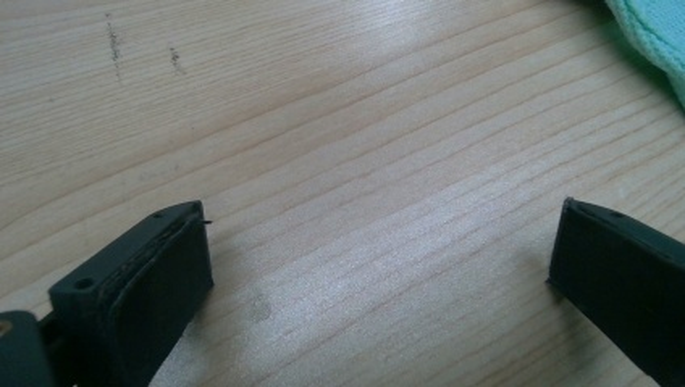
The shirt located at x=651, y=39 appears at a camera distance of 12 centimetres.
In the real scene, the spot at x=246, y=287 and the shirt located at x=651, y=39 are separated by 15 centimetres, point to point.
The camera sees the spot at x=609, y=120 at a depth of 12 centimetres.
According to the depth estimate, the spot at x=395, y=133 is 12 centimetres from the camera.
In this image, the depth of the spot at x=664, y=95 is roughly 12 centimetres.
